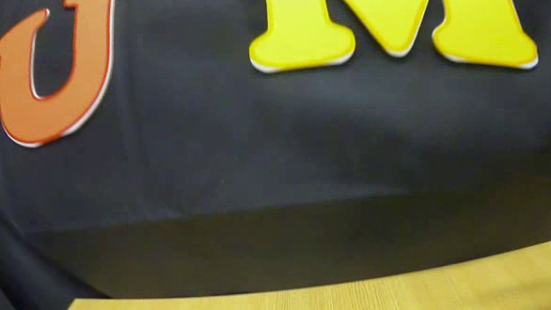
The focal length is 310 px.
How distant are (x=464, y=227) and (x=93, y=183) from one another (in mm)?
500

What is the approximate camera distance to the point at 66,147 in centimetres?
34.1

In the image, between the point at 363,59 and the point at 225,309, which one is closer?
the point at 363,59

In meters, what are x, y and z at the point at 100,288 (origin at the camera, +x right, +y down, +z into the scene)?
(-0.311, 0.232, 0.404)

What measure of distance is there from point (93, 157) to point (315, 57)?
295 mm

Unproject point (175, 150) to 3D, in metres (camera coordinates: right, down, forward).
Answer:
(-0.113, -0.010, 0.332)

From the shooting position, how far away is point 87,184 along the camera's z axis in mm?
347

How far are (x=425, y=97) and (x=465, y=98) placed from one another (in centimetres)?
5.4

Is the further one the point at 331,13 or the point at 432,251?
the point at 432,251

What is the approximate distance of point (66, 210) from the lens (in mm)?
357

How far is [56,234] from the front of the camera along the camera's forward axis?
14.57 inches

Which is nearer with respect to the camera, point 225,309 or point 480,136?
point 480,136

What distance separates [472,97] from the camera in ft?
0.958

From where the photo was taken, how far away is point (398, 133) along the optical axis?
305mm

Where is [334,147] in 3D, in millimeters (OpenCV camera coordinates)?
(62, -10, 316)

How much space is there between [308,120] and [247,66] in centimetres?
9.4

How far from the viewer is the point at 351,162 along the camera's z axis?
0.317 metres

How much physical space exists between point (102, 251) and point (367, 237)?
1.242 ft

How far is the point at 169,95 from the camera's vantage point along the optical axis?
1.062 feet

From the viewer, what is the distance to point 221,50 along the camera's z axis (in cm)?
31.1

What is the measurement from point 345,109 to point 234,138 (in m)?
0.121
